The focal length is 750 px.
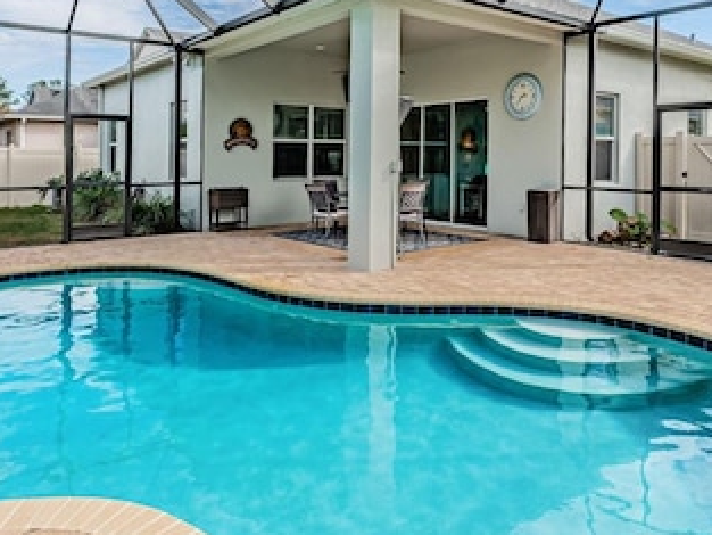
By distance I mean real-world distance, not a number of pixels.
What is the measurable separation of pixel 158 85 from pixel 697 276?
10.5m

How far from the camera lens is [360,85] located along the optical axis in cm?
910

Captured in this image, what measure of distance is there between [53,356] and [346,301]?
269 centimetres

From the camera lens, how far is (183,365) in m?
6.12

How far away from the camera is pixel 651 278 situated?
855cm

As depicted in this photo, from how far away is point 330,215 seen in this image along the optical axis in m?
11.7

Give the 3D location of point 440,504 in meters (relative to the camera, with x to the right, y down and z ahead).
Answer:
(0.43, 1.20, 3.76)

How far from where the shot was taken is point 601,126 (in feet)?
39.9

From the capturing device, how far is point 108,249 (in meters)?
11.2

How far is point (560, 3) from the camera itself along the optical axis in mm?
11045

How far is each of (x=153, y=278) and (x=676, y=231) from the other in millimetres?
7800

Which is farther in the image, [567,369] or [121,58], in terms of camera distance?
[121,58]

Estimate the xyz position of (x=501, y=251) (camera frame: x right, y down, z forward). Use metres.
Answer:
(2.09, -0.22, 10.74)

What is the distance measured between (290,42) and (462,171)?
375 centimetres

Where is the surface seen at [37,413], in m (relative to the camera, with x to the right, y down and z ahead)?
(-2.13, 0.98, 4.99)

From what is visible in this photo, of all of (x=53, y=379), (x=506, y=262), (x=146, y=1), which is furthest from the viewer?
(x=146, y=1)

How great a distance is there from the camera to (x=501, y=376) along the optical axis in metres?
5.68

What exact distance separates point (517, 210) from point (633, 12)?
11.3 ft

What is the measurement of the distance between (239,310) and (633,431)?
4.38 meters

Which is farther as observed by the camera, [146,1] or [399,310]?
[146,1]

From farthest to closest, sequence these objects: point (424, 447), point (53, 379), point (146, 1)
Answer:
point (146, 1) → point (53, 379) → point (424, 447)

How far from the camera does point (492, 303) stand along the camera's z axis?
23.6 ft

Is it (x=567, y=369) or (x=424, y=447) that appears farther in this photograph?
(x=567, y=369)
